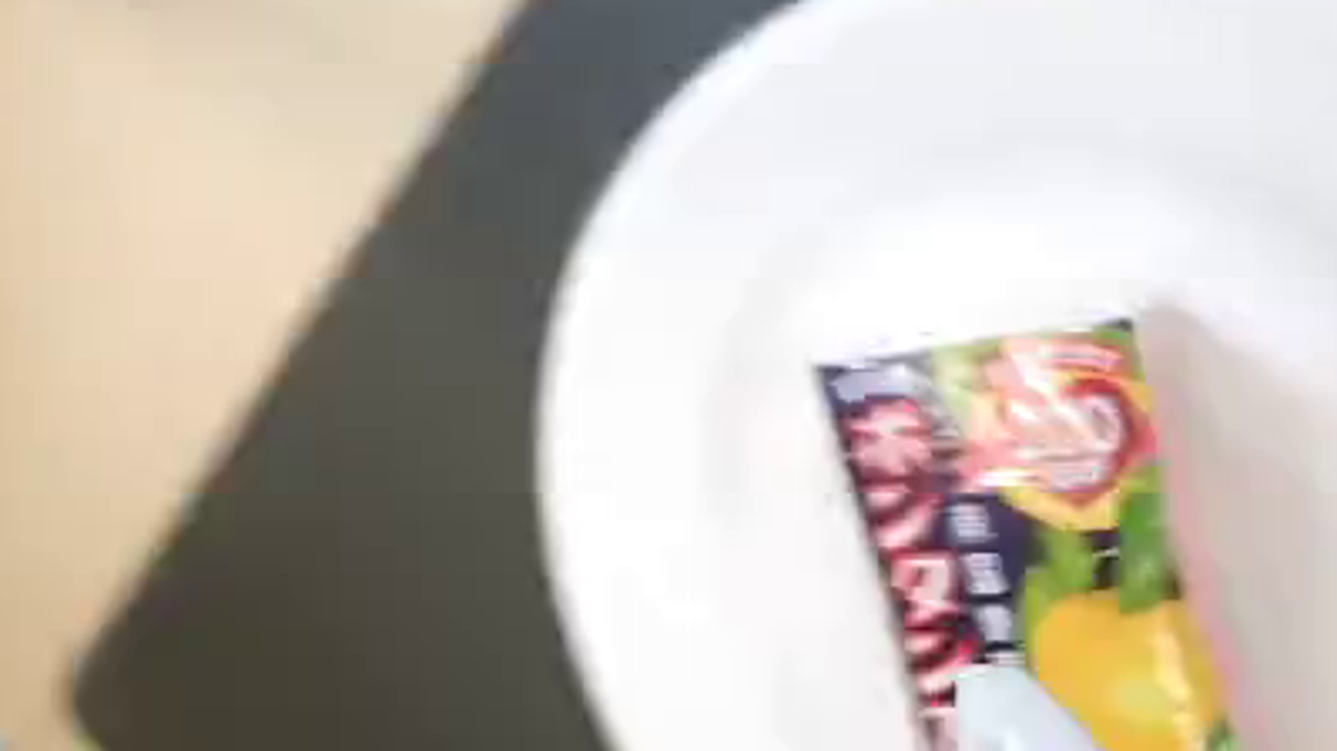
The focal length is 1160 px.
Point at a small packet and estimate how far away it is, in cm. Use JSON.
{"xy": [996, 454], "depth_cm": 20.0}
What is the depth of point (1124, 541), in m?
0.19
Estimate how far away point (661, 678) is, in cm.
24.4
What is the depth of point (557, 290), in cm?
26.3
